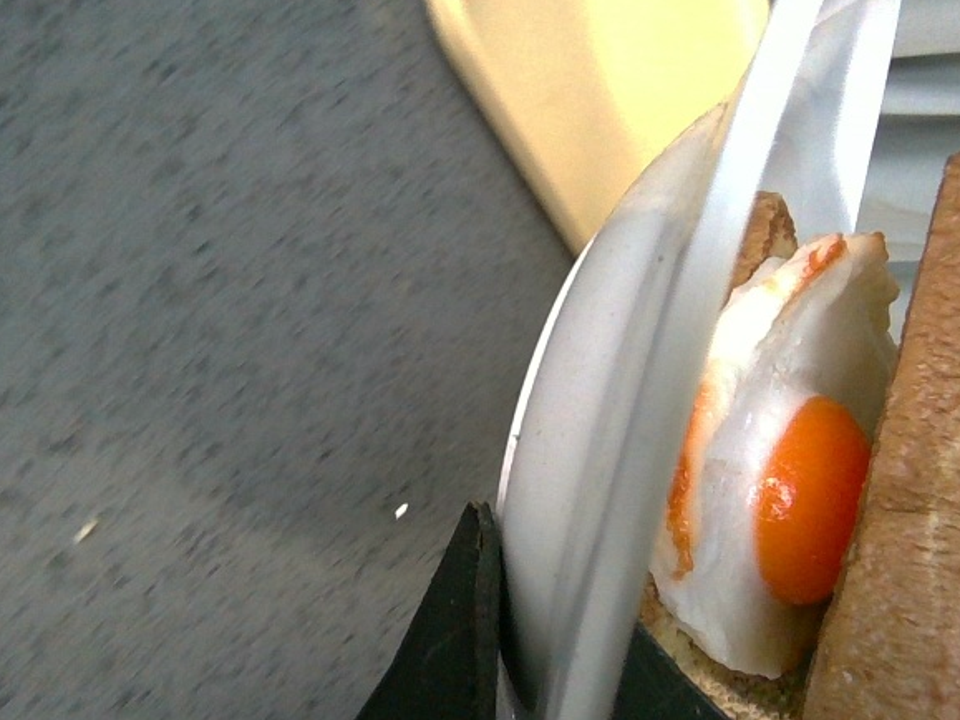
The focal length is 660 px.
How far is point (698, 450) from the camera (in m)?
0.114
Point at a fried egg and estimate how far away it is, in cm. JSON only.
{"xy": [803, 354], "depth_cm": 11.8}
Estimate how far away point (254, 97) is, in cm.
14.1
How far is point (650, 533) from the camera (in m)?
0.061
